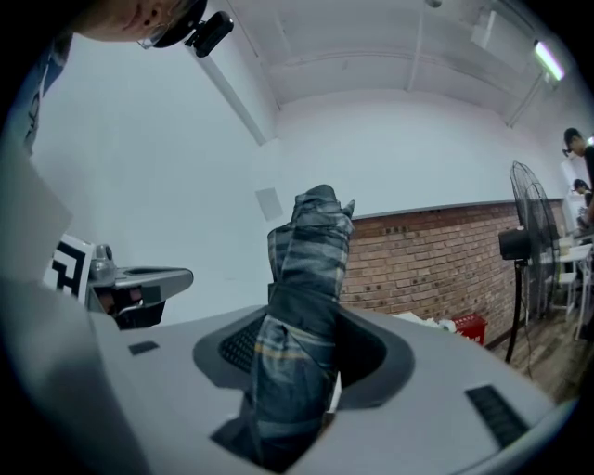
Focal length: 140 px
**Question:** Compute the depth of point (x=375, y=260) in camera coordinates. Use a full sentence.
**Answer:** The range from the camera to point (x=375, y=260) is 38.3 in.

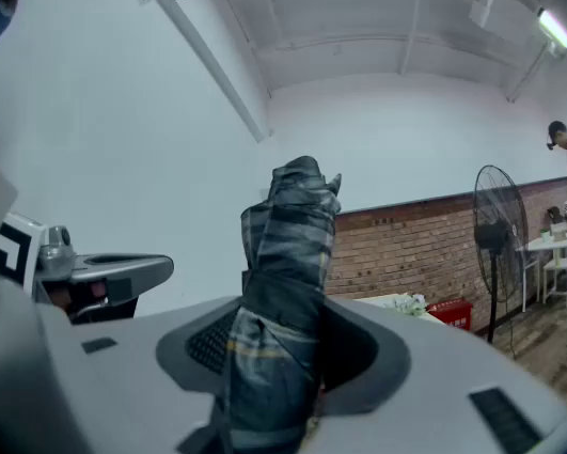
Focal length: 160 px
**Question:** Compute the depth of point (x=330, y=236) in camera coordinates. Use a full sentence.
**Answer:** The range from the camera to point (x=330, y=236) is 4.0 in.

